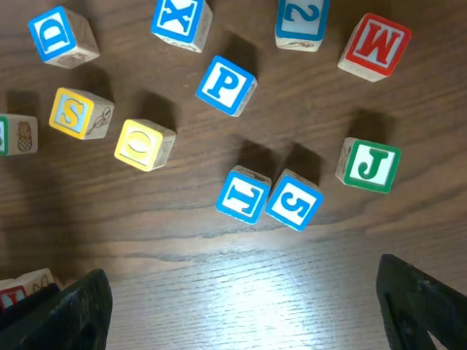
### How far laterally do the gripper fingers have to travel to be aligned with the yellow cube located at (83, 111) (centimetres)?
left 10.9 cm

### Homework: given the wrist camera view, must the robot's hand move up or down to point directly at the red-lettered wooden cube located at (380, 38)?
up

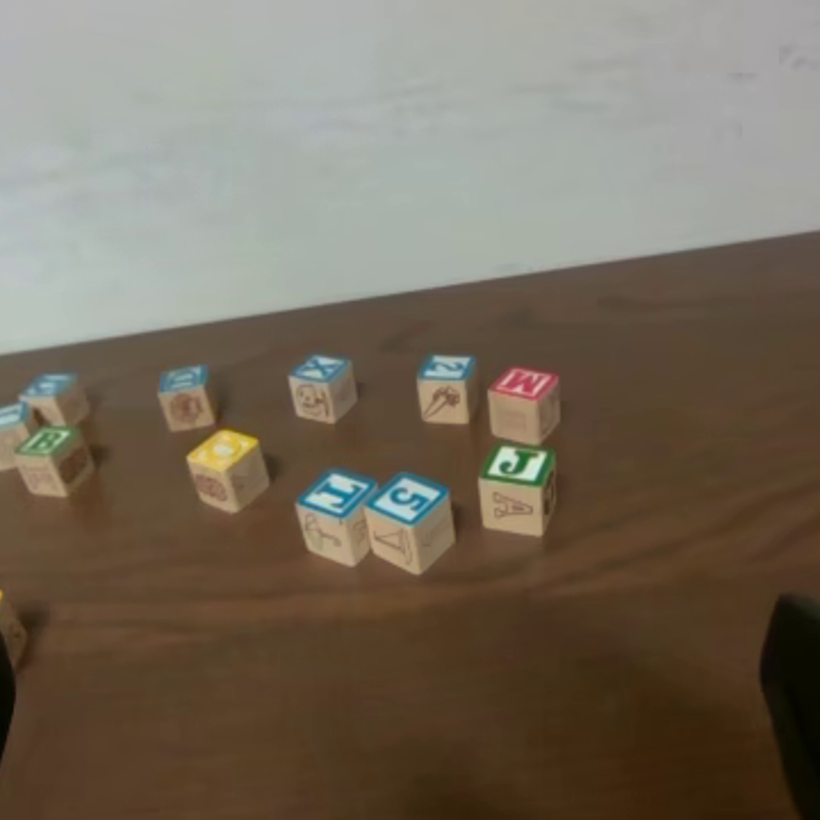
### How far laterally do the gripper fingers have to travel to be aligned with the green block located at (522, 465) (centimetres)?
right 6.9 cm

